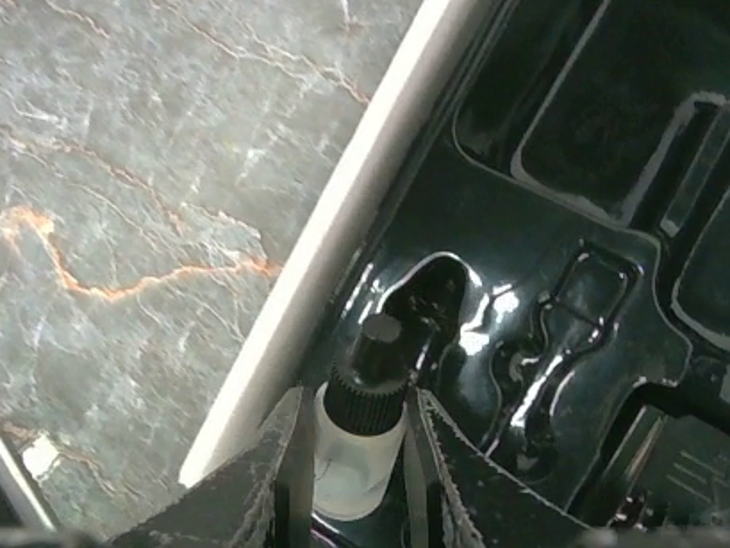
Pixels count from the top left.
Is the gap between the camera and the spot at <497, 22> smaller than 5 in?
No.
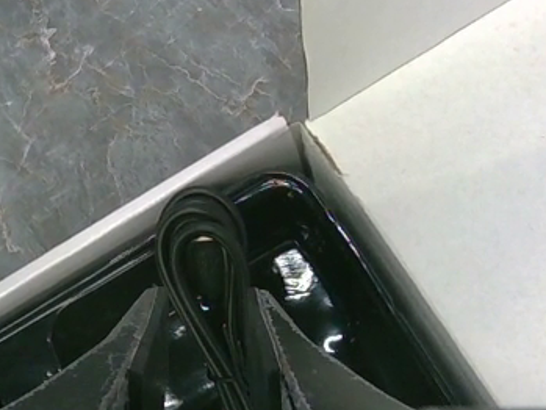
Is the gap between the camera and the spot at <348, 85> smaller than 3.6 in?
No.
